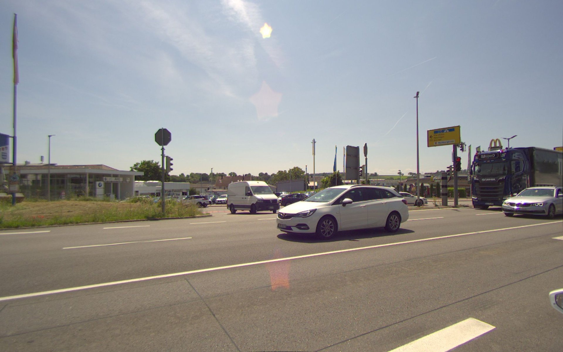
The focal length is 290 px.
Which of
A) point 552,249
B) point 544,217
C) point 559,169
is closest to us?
point 552,249

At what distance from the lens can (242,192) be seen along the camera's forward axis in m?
22.8

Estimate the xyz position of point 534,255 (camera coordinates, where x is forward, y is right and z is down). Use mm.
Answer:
(5802, 5048, 1501)

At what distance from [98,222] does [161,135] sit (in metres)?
5.92

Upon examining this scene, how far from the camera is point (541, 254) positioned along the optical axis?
19.5ft

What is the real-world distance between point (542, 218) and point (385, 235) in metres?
8.99

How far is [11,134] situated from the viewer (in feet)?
57.3

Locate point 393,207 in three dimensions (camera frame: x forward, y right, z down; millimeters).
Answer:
(9229, 3525, 890)

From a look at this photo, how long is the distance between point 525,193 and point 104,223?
1995 cm

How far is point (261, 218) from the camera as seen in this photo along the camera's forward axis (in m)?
12.6

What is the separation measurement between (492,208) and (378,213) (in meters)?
13.1

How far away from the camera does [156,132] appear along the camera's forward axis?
1593 cm

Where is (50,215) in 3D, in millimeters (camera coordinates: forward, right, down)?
(13141, -10598, 1619)

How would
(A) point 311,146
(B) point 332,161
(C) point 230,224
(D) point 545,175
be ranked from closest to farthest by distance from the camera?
(C) point 230,224 → (D) point 545,175 → (B) point 332,161 → (A) point 311,146

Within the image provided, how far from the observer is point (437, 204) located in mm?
21876

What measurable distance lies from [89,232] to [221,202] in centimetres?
3437

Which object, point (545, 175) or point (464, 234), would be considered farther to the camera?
point (545, 175)

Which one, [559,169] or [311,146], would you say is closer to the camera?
[559,169]

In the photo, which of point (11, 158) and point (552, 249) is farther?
point (11, 158)

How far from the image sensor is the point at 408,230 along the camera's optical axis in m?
9.01

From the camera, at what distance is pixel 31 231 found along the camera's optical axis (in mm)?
8852

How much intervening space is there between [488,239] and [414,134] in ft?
57.2

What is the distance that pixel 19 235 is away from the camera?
8195mm
